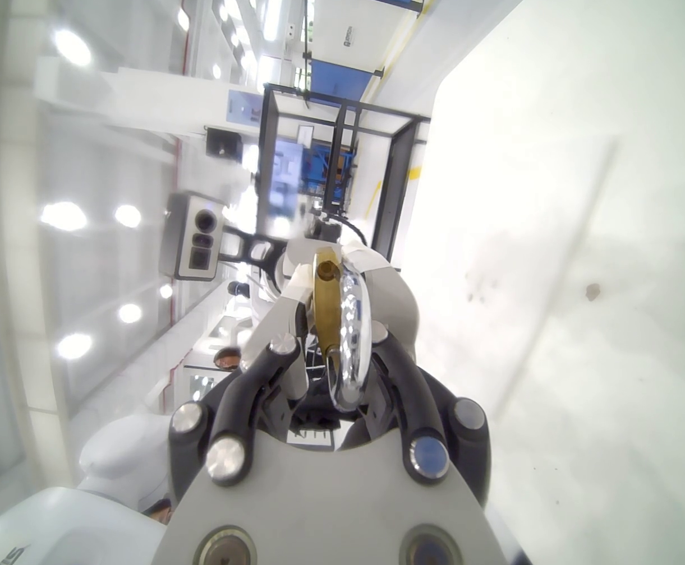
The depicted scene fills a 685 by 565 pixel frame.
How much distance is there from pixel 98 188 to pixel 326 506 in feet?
15.28

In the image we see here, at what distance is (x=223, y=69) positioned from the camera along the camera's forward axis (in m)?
4.49

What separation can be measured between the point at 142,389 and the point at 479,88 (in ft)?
18.23

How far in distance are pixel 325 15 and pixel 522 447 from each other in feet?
15.84

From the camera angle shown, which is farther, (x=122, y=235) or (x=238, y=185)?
(x=238, y=185)

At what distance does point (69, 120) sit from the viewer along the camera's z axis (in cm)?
270.5

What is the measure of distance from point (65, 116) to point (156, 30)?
6.383ft

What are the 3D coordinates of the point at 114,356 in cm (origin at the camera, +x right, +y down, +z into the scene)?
(-344.0, 112.7, 391.6)

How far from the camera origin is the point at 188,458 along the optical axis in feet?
0.20

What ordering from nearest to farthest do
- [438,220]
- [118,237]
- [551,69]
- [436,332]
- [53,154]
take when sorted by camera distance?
1. [551,69]
2. [436,332]
3. [438,220]
4. [53,154]
5. [118,237]

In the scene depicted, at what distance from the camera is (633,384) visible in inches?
6.84

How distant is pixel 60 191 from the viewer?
277.2cm

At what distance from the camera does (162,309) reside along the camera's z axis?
16.251 feet

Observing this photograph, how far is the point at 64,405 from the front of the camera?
288.4 cm

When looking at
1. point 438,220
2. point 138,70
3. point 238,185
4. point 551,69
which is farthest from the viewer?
point 238,185

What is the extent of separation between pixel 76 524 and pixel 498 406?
0.45 meters

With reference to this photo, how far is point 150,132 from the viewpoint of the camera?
396.7 cm

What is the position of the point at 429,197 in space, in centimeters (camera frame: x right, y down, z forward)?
(17.5, -16.9, 53.3)

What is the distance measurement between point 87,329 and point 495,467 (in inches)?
186.02

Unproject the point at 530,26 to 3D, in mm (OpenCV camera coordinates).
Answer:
(230, -312, 295)

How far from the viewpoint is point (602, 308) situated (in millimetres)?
202

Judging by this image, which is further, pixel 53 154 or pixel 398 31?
pixel 398 31
